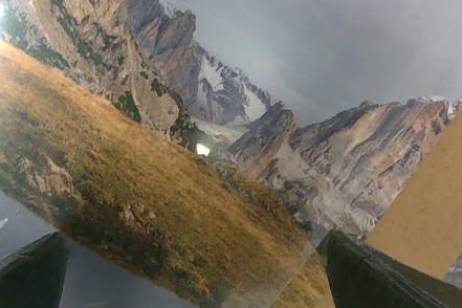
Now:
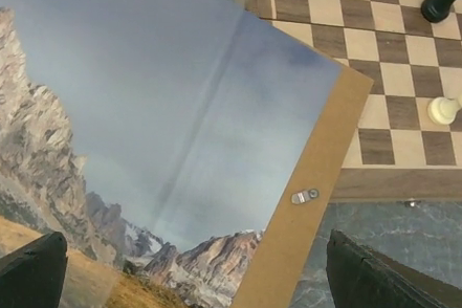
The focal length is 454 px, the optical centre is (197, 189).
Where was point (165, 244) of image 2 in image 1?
[273, 106]
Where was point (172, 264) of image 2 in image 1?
[281, 146]
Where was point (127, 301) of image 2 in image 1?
[191, 203]
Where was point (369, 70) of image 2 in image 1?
out of view
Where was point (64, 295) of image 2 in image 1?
[76, 182]
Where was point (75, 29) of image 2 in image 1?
out of view
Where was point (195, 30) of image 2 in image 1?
out of view
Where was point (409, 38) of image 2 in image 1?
out of view
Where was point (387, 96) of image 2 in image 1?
out of view
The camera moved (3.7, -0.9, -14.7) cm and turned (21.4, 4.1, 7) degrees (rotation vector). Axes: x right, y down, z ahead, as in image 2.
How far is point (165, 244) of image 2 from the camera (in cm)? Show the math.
In image 1: (273, 106)
Lens distortion: small
Without the rotation = (273, 106) rotated by (-21.4, -4.1, -7) degrees = (239, 271)
Shift in x = 239 - 165 = 74 px
Pixels from centre = 239 - 197 = 42 px
Depth = (focal length * move right - pixels from centre * move ahead) / shift = (454 * 3.7 - 42 * (-14.7)) / 74 = (1679.8 - (-617.4)) / 74 = 2297.2 / 74 = 31.0 cm
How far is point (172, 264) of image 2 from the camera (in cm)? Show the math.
In image 1: (281, 146)
Lens distortion: small
Without the rotation = (281, 146) rotated by (-21.4, -4.1, -7) degrees = (254, 310)
Shift in x = 254 - 172 = 82 px
Pixels from centre = 254 - 197 = 57 px
Depth = (focal length * move right - pixels from centre * move ahead) / shift = (454 * 3.7 - 57 * (-14.7)) / 82 = (1679.8 - (-837.9)) / 82 = 2517.7 / 82 = 30.7 cm
